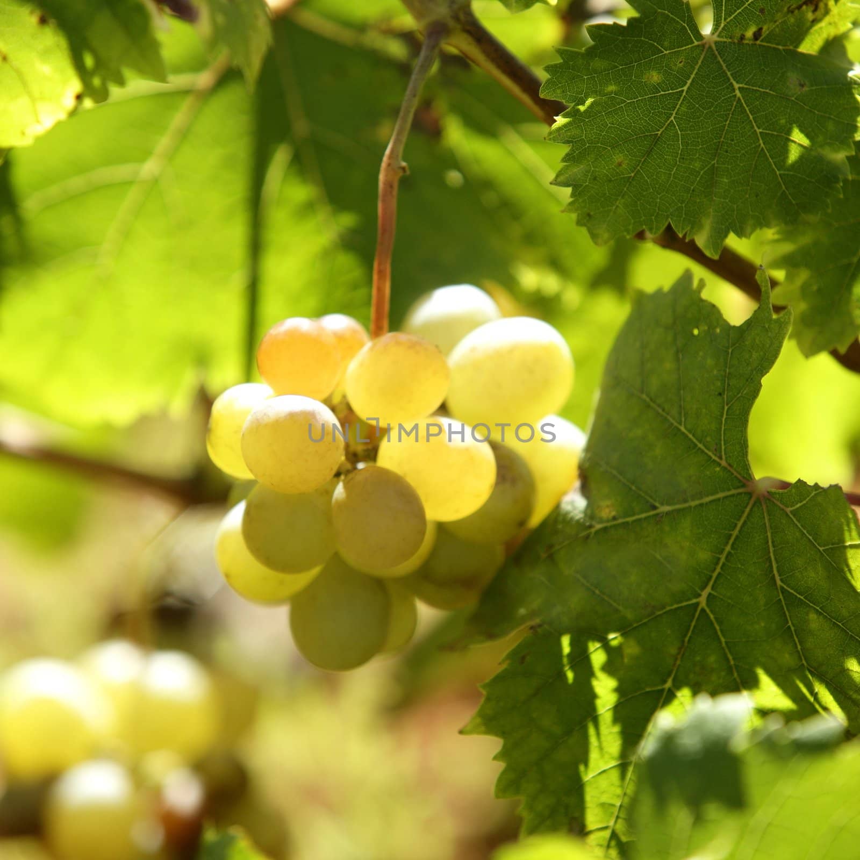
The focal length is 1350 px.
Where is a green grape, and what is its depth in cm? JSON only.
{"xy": [509, 372], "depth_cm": 22.4}
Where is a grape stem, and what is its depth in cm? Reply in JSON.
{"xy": [394, 176], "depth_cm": 21.3}
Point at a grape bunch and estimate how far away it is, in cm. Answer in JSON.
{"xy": [391, 465], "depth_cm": 21.5}
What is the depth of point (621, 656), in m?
0.21
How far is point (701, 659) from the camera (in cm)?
20.7
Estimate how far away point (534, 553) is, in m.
0.23
